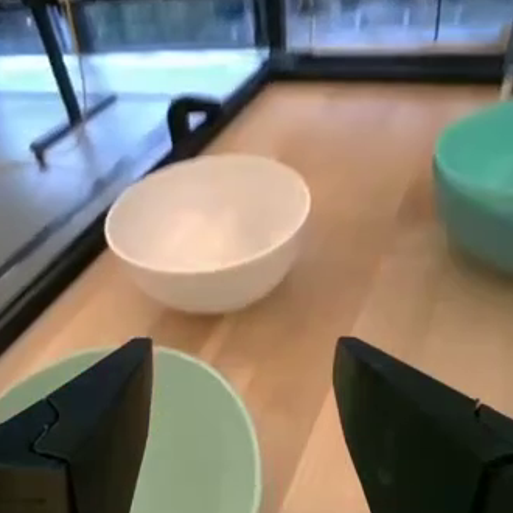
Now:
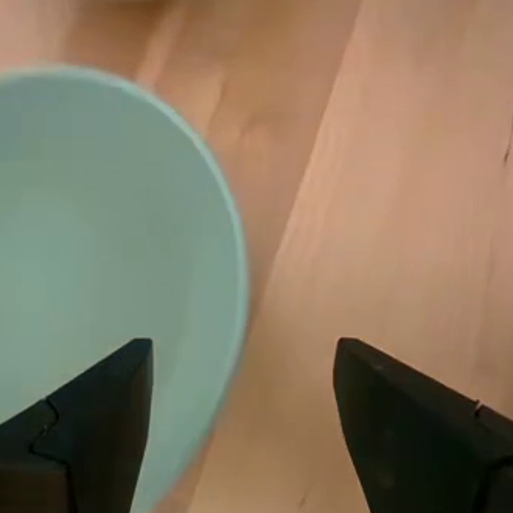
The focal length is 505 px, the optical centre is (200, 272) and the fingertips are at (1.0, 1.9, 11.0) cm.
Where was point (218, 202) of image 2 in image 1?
[243, 431]
